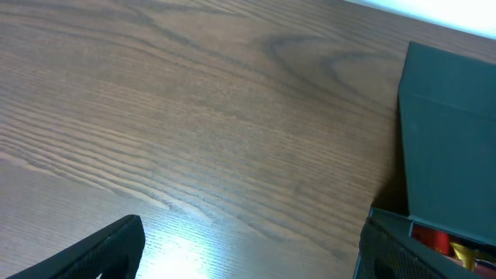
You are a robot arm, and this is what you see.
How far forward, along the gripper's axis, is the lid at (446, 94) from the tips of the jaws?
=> 27.1 cm
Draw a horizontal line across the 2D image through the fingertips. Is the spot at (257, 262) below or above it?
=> below
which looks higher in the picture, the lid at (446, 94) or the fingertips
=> the lid at (446, 94)
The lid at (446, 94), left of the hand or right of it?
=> right
